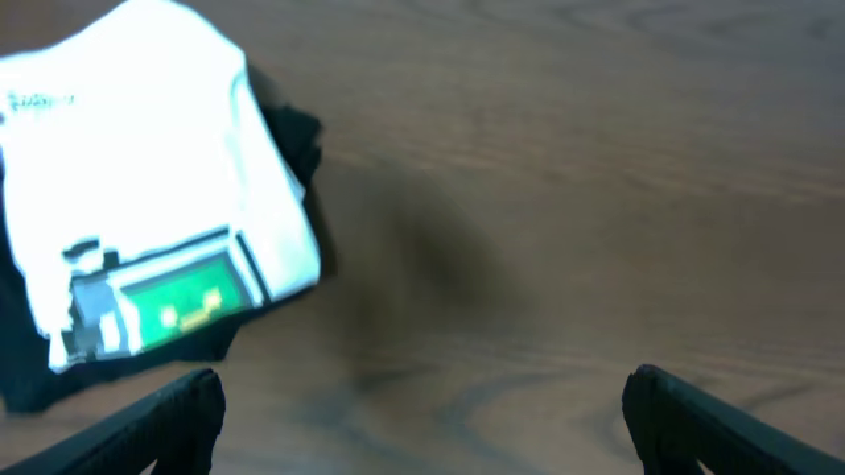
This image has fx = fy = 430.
Ignoring sideways offset, the dark garment located at (33,387) is ahead of the fingertips along the gripper's pointing direction by 6 in.
Compared with the fingertips, the dark garment located at (33,387) sits off to the side by 11 in to the left.
